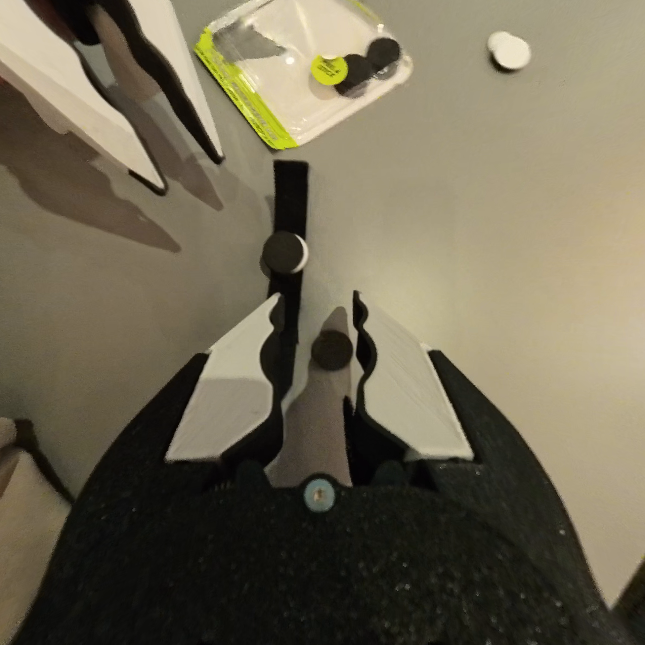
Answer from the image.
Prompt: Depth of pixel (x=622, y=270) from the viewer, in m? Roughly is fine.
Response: Its depth is about 0.18 m.

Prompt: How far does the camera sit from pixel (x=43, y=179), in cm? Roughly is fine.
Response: About 19 cm from the camera.

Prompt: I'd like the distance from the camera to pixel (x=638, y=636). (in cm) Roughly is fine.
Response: 15 cm or so.

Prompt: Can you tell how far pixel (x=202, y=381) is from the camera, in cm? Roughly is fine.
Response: It's 8 cm away.

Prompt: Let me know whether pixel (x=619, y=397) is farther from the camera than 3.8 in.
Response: Yes.

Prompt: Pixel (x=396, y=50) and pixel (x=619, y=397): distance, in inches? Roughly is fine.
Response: About 11 in, straight-line.

